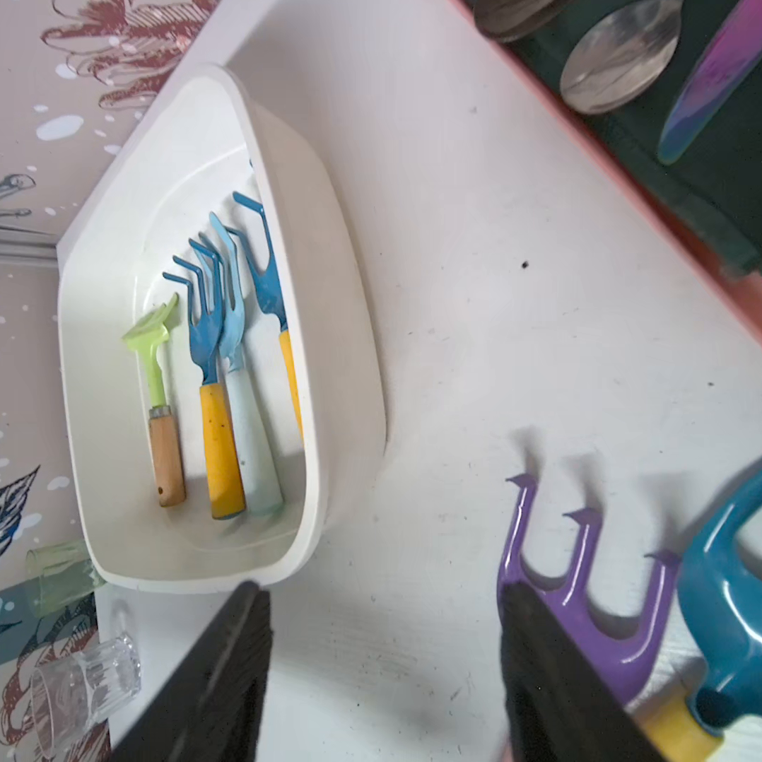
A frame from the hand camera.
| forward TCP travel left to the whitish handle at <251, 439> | 233 millimetres |
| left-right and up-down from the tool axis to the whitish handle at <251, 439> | 101 millimetres to the left; 146 millimetres down |
